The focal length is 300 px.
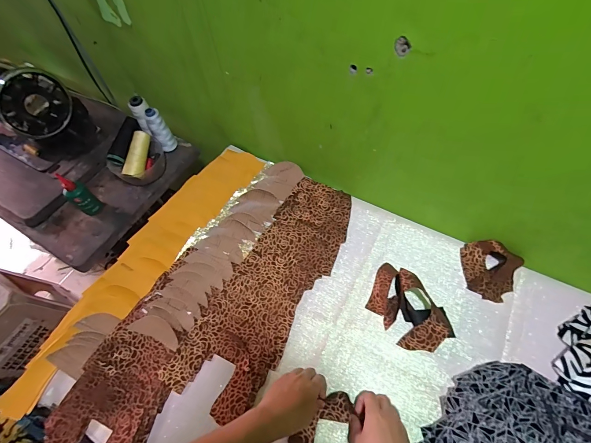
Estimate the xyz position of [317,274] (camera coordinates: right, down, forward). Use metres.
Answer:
(0.042, 0.102, 0.589)

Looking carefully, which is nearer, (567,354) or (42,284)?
(567,354)

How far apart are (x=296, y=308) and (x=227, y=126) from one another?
46.6 cm

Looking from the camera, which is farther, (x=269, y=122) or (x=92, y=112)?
(x=92, y=112)

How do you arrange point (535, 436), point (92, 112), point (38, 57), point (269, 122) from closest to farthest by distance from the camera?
point (535, 436) < point (269, 122) < point (92, 112) < point (38, 57)

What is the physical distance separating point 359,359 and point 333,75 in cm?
46.4

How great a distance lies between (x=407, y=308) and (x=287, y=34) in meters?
0.488

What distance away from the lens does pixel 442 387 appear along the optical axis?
48.1 cm

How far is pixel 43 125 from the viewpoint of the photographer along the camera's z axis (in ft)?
2.217

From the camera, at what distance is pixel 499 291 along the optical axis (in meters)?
0.553

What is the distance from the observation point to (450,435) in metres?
0.442

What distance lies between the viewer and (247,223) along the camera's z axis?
64.7cm

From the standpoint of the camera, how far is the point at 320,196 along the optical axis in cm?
67.5

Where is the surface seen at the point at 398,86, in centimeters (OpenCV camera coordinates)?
(14.4, -18.9, 42.5)

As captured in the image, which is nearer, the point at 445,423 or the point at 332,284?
the point at 445,423

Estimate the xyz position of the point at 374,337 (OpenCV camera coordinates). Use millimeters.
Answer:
(138, 201, 528)

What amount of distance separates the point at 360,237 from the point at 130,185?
54.5 centimetres

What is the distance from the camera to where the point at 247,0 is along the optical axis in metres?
0.444

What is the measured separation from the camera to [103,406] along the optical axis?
0.494 m

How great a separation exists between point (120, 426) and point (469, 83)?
0.702 m

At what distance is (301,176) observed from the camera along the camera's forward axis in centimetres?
69.7

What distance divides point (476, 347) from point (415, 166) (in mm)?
323

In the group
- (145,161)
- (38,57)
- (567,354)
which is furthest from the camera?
(38,57)
